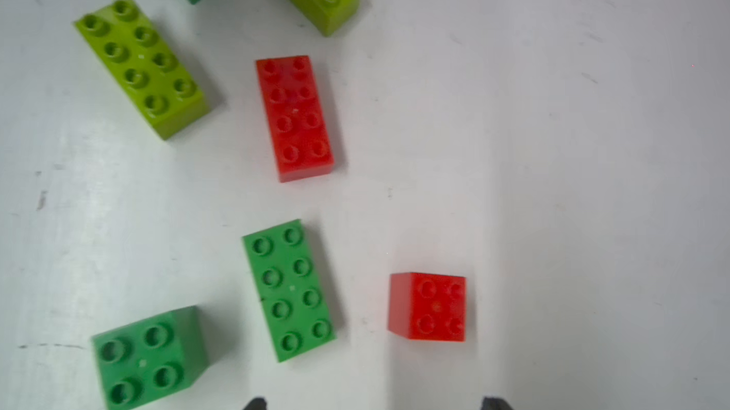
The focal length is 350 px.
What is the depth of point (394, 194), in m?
0.228
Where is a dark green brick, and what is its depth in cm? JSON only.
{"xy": [152, 357], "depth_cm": 14.8}
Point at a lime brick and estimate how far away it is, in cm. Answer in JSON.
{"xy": [121, 35], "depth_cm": 18.4}
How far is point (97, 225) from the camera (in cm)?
18.4
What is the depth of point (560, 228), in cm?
25.6
